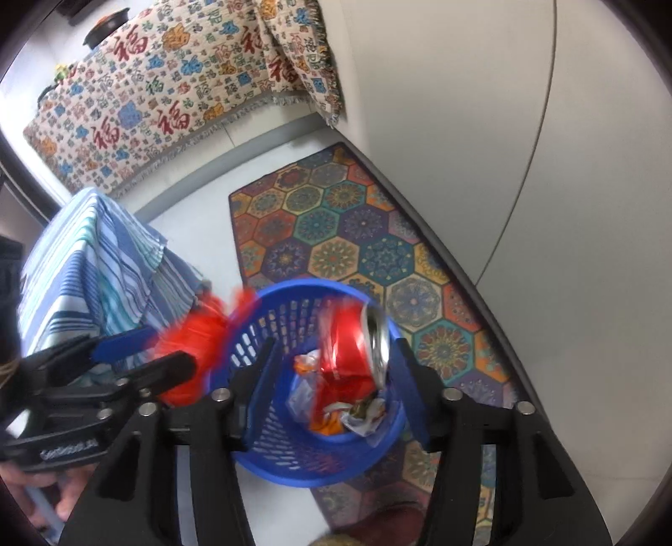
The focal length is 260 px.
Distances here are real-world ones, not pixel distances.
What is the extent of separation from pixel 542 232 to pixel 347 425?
38.5 cm

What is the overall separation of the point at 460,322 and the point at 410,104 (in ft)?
1.307

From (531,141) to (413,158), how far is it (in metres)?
0.256

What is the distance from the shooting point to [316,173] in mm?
793

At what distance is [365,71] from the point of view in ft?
1.193

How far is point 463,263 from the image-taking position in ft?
1.333

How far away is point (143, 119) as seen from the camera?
557mm

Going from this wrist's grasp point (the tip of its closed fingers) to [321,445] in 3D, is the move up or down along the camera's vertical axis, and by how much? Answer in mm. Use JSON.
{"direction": "down", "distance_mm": 248}

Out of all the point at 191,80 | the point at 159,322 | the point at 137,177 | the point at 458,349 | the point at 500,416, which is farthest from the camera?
the point at 137,177

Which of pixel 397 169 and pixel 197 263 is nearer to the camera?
pixel 397 169

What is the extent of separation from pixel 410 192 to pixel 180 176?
2.759 feet

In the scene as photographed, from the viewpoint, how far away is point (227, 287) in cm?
64.1

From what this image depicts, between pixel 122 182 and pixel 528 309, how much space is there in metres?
1.205

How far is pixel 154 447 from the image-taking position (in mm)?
49

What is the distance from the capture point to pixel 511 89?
0.146 meters

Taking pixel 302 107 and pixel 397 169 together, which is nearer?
pixel 397 169

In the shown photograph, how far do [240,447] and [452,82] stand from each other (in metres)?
0.352

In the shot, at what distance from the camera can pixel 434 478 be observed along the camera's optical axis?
12.64 inches

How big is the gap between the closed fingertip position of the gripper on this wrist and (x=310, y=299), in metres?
0.212

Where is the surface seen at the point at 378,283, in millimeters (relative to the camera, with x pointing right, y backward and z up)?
(96, -550, -11)

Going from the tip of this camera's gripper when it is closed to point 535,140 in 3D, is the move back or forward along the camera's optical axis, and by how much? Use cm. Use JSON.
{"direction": "forward", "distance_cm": 2.7}

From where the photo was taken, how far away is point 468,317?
45.9 cm

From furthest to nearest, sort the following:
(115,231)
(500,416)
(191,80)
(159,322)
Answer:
(191,80) > (159,322) > (115,231) > (500,416)

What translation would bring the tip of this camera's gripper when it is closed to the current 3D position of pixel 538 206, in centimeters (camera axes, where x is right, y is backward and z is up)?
(20.4, -6.3, 10.9)

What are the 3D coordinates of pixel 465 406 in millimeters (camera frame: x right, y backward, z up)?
(43, -69, -42)

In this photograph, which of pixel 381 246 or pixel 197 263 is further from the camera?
pixel 197 263

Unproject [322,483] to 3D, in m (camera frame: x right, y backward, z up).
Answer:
(-0.011, -0.200, -0.204)
